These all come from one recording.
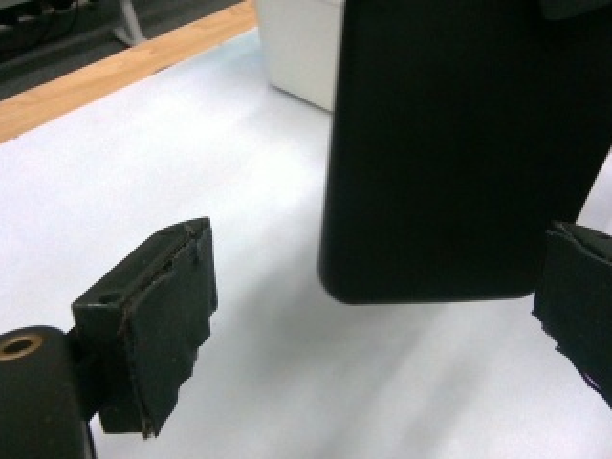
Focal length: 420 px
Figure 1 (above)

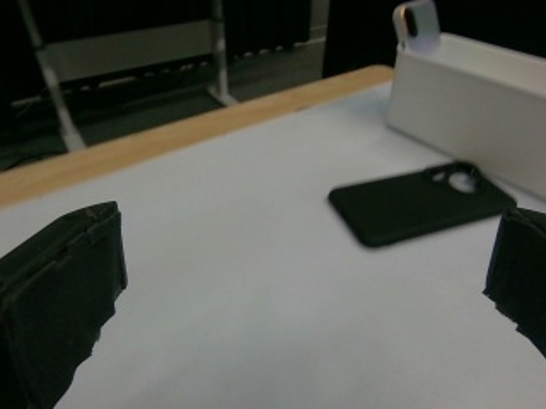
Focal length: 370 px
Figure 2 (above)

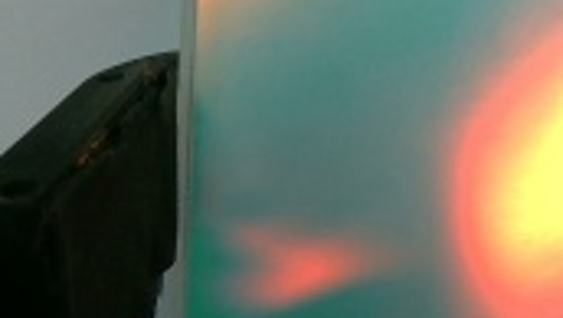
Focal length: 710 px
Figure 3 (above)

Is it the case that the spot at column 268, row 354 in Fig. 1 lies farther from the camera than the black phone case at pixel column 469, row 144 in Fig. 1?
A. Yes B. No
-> A.
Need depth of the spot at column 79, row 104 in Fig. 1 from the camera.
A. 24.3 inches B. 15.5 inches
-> B.
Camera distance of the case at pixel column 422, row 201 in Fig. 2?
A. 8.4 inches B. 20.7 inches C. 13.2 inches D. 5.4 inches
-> C.
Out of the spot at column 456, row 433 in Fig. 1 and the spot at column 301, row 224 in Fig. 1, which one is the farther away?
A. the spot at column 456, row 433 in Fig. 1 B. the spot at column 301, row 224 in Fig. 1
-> B.
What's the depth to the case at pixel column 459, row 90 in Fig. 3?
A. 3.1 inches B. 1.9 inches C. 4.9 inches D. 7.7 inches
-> A.
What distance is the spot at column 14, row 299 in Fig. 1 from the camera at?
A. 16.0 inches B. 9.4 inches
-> B.
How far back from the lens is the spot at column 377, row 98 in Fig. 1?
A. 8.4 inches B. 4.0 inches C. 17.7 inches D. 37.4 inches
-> B.
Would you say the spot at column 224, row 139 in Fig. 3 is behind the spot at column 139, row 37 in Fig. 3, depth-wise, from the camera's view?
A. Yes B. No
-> B.
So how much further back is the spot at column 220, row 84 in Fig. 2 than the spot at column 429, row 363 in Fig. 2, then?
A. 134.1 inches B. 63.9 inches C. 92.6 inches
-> B.
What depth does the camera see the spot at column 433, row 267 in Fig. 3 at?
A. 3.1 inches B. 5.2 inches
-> A.
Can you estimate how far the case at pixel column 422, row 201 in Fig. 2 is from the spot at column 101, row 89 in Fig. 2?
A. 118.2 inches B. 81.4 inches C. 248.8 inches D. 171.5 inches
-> B.
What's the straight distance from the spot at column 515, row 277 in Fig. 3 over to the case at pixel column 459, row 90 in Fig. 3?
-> 0.9 inches.
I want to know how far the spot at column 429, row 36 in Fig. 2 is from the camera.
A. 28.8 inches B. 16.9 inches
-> B.
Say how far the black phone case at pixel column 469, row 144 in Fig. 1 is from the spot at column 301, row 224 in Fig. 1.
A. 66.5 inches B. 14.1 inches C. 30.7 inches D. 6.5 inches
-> D.
